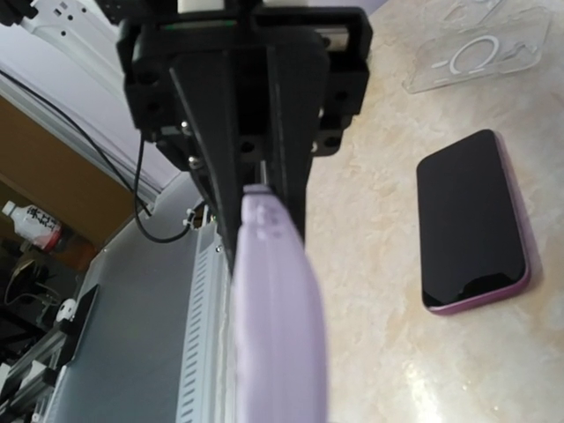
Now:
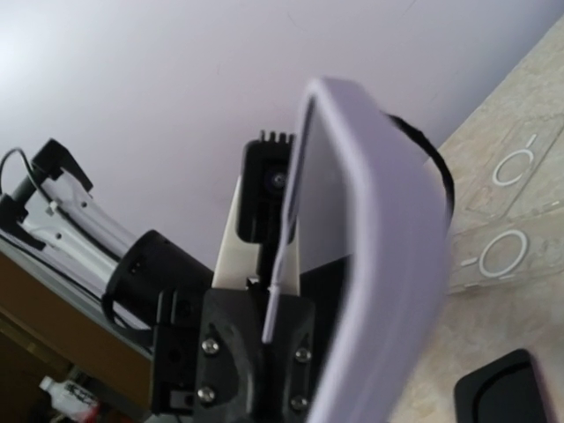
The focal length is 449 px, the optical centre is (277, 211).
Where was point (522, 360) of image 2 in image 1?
[485, 136]
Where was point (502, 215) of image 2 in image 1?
[477, 24]
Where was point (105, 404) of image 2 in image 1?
[67, 228]
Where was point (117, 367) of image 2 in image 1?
[80, 206]
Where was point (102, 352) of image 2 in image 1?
[65, 190]
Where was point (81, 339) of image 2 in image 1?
[44, 177]
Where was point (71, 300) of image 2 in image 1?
[34, 115]
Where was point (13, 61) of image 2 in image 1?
out of view
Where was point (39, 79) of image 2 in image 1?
out of view
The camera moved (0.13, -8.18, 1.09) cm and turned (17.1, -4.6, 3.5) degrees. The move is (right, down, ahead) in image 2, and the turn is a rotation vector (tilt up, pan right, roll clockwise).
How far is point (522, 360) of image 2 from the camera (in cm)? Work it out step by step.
Match in image 1: (485, 136)
Lens distortion: too large to triangulate
Estimated depth: about 30.1 cm
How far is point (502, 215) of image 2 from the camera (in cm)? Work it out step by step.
Match in image 1: (477, 24)
Lens distortion: too large to triangulate
Estimated depth: about 44.0 cm
